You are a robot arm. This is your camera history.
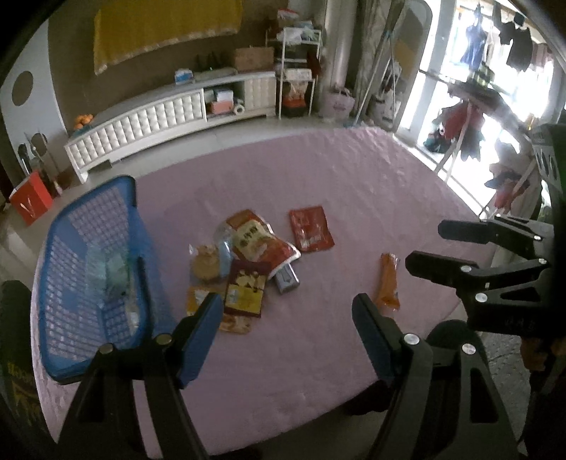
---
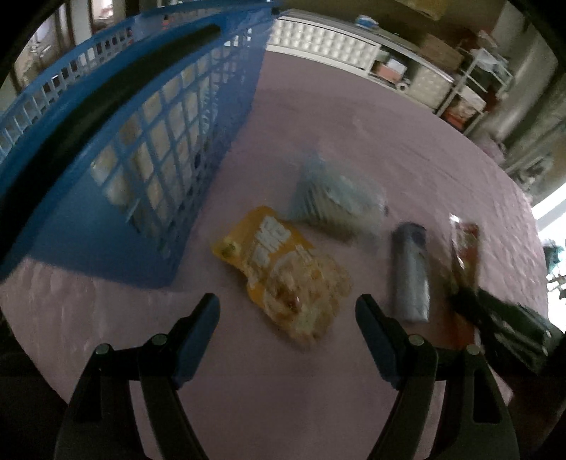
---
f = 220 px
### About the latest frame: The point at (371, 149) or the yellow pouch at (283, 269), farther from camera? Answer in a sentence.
Of the point at (371, 149) and the yellow pouch at (283, 269), the camera is farther from the point at (371, 149).

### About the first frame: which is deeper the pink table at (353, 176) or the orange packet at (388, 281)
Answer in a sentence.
From the camera's viewpoint, the farther of the pink table at (353, 176) and the orange packet at (388, 281) is the pink table.

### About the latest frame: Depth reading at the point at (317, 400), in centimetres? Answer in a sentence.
In camera coordinates, the point at (317, 400) has a depth of 11.5 cm.

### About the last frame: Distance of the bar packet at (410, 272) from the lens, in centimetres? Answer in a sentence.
The distance between the lens and the bar packet at (410, 272) is 14.2 cm.

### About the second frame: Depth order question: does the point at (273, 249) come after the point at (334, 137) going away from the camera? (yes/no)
no

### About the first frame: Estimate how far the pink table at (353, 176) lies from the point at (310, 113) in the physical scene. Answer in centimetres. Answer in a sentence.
The real-world distance between the point at (310, 113) and the pink table at (353, 176) is approximately 149.9 cm.

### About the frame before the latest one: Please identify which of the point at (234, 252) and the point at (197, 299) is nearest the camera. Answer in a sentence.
The point at (234, 252) and the point at (197, 299) differ in depth, and the closer of them is the point at (197, 299).

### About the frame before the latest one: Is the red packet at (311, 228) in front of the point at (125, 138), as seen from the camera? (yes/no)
yes

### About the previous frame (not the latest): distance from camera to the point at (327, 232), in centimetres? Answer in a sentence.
The distance between the lens and the point at (327, 232) is 34.5 cm.

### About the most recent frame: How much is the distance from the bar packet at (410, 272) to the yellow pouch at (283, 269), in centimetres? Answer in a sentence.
distance from the bar packet at (410, 272) to the yellow pouch at (283, 269) is roughly 9.5 cm

